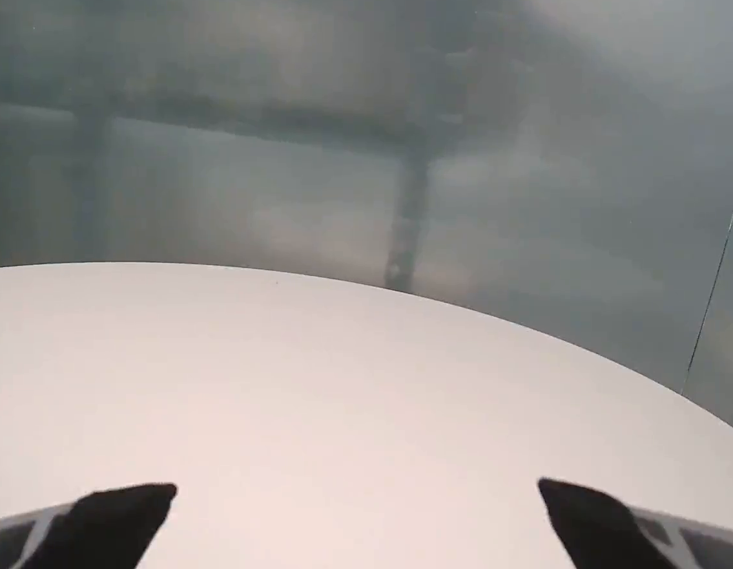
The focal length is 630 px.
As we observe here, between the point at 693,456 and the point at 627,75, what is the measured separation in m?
0.534

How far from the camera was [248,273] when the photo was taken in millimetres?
865

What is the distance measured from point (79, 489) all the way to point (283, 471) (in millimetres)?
124

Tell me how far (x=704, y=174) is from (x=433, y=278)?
1.313 feet

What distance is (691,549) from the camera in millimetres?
81

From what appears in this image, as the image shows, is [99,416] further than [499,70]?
No

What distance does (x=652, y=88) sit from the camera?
818 mm

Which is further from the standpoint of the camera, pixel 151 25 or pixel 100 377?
pixel 151 25

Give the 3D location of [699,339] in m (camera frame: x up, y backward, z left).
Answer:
(-0.073, -0.859, -0.469)

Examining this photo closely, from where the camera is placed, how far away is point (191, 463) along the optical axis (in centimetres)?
38.7

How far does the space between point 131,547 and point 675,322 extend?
2.964 ft

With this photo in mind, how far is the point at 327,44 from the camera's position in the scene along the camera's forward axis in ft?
3.082

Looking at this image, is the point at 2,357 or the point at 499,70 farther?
the point at 499,70

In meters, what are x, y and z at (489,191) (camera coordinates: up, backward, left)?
(0.137, -0.911, -0.177)

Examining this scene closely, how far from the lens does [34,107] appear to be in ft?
3.649

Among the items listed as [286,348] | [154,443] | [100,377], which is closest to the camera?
[154,443]

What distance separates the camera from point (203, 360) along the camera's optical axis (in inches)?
21.65

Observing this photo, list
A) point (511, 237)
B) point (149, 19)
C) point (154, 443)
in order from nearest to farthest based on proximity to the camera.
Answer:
point (154, 443), point (511, 237), point (149, 19)

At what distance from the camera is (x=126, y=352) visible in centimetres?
54.1

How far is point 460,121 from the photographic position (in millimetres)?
904

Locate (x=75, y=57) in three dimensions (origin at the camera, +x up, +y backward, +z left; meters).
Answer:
(0.402, -1.068, 0.506)

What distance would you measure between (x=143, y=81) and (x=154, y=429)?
31.37 inches

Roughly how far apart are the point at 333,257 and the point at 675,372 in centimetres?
54.0
